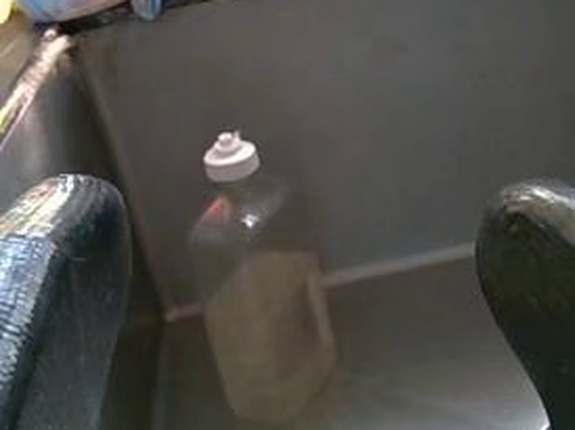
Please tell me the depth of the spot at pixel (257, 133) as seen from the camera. 55.1 centimeters or so.
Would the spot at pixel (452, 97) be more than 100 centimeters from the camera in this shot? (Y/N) N
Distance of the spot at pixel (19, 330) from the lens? Roughly 6.5 centimeters from the viewpoint.
